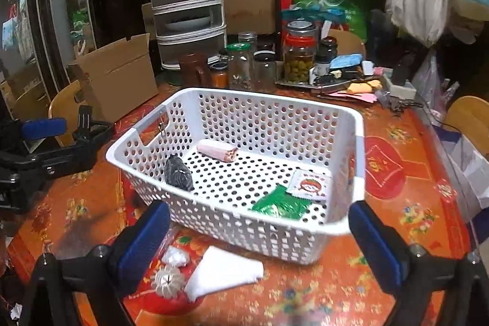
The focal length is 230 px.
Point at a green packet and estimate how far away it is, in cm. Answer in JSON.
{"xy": [280, 204], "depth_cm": 30.8}
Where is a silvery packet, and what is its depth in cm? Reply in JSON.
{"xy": [176, 255], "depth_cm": 24.0}
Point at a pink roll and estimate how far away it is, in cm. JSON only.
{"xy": [217, 149], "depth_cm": 39.5}
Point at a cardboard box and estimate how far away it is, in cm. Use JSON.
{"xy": [117, 76], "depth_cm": 51.0}
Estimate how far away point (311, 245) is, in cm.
19.6
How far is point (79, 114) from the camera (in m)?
0.436
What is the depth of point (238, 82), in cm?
58.7
